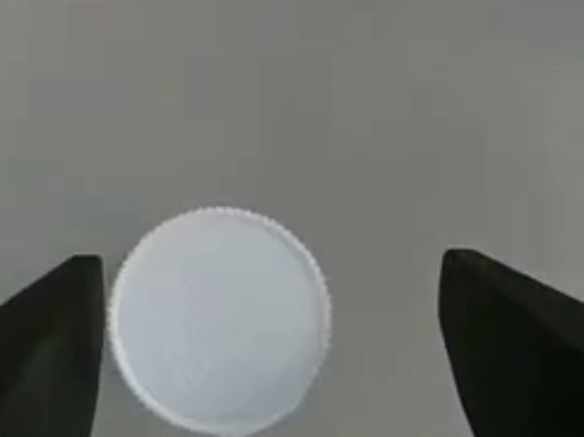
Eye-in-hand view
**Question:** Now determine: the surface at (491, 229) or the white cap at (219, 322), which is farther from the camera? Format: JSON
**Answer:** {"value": "surface at (491, 229)"}

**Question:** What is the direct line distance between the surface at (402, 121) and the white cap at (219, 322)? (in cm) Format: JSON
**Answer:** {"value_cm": 8.6}

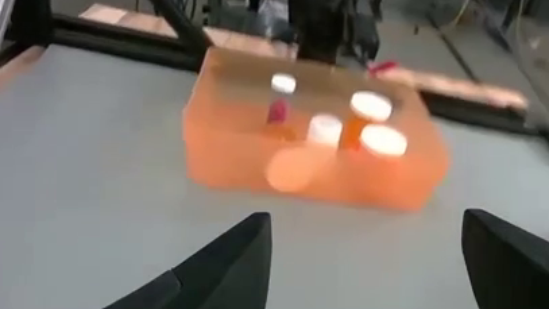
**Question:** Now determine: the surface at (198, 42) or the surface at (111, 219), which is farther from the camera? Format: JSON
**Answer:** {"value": "surface at (198, 42)"}

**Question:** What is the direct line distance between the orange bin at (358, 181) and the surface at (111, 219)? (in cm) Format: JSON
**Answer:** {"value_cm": 21.1}

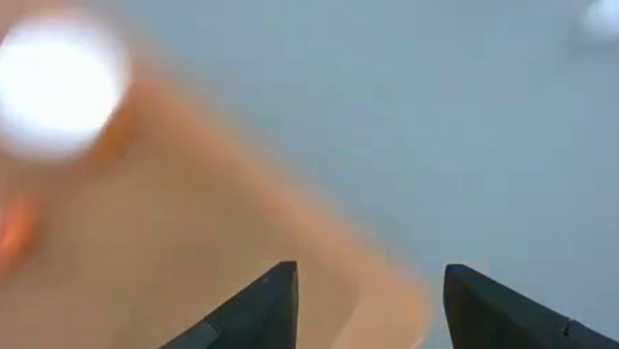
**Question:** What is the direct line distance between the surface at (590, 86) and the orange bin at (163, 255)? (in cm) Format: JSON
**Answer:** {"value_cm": 31.5}

